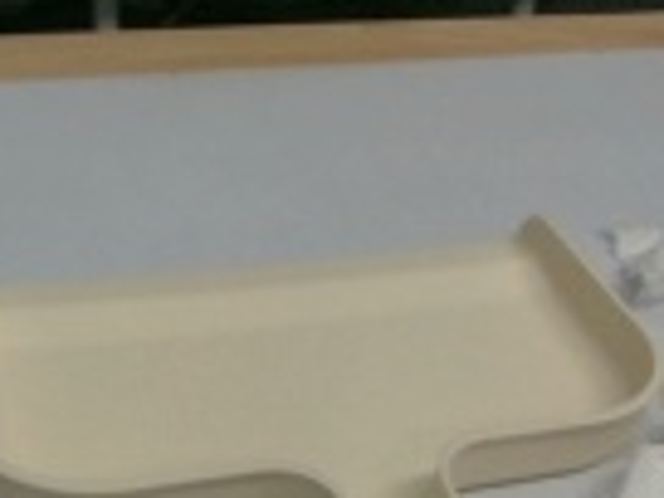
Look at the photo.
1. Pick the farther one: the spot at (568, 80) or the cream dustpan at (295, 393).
The spot at (568, 80) is further.
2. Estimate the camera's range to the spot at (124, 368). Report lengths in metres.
Approximately 0.273 m.
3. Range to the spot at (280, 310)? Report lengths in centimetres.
I'd estimate 30.1 cm.
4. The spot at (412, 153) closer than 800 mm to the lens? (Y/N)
Y.
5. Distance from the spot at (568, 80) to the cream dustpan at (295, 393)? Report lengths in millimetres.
Around 252 mm.
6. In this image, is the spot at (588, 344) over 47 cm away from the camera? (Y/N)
N.
